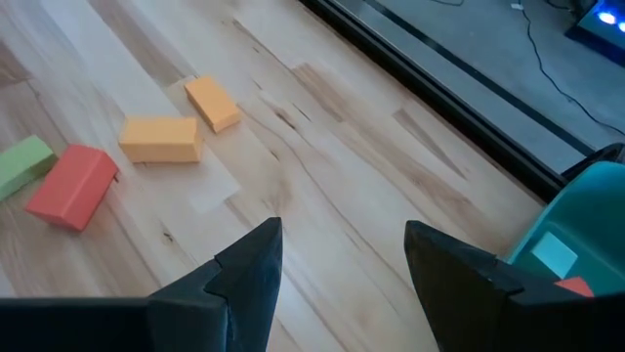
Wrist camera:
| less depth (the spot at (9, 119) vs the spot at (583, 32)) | The spot at (9, 119). |
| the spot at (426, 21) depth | 79.9 inches. |
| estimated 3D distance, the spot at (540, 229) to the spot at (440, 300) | 10.7 inches. |
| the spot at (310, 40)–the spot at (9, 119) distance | 12.6 inches. |
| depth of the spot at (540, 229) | 11.5 inches. |
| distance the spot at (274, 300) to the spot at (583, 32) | 116.9 inches. |
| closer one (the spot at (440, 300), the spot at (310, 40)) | The spot at (440, 300). |
